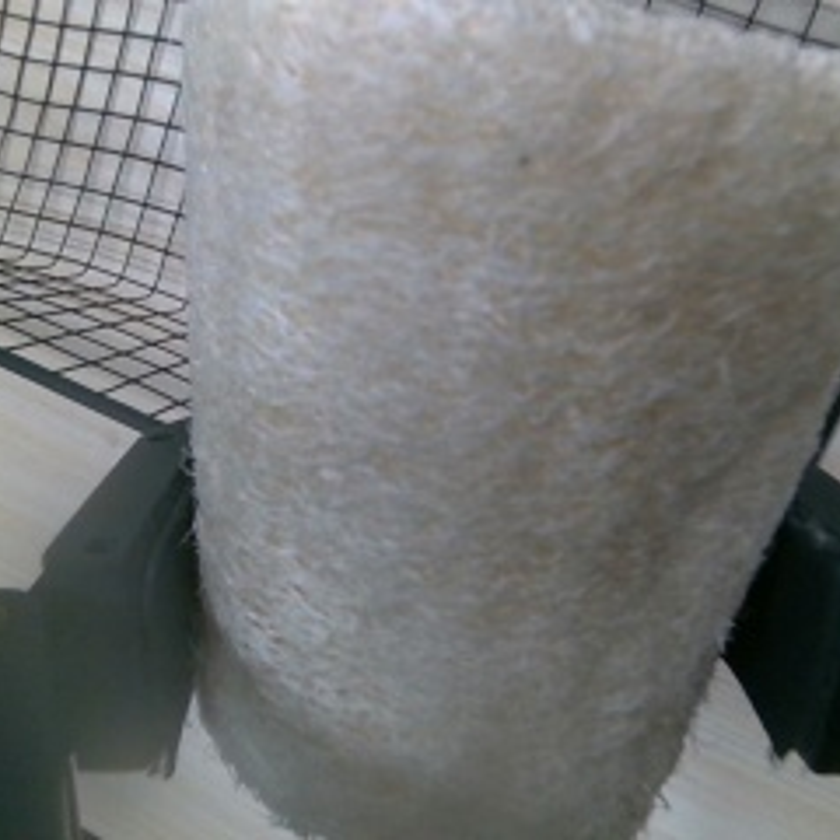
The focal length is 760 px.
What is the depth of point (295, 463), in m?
0.051
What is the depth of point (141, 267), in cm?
25.2
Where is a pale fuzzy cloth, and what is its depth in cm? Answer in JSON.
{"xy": [554, 204], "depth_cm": 3.9}
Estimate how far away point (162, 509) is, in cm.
7.9
